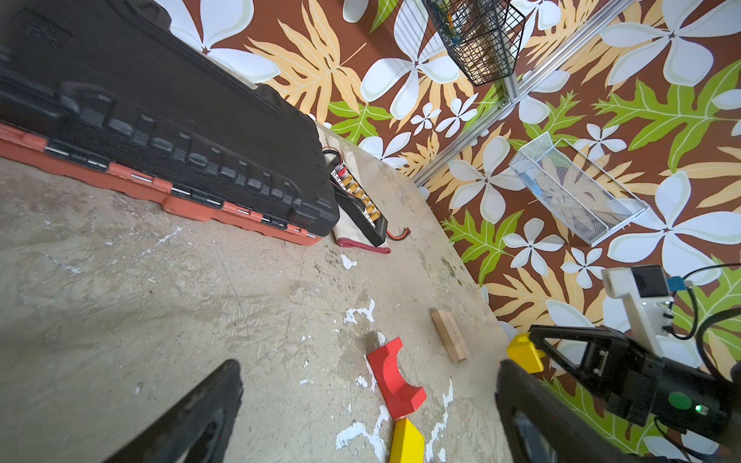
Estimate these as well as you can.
- In the hand cam, gripper up or down to aim squarely at the yellow block near (407, 447)?
- Needs to go down.
- In the wrist camera, up or down from the end effector centerline, how far is the black case near (106, 85)? Answer in cm.
- Shift 9.0 cm up to line up.
- Give the along-axis distance from the fingertip plane to the black case near (106, 85). Answer in cm.
- That'd be 11.9 cm.
- how far do I still have to push forward to be even with the red arch block near (405, 397)
Answer in cm.
- The red arch block near (405, 397): 9.7 cm.
- In the eye-in-hand camera, how far vertically is the red arch block near (405, 397) from the gripper's approach line? Answer in cm.
- Target offset 16.6 cm down.
- Robot self-check: advance 10 cm in gripper direction; still short of the yellow block near (407, 447)?
- No.
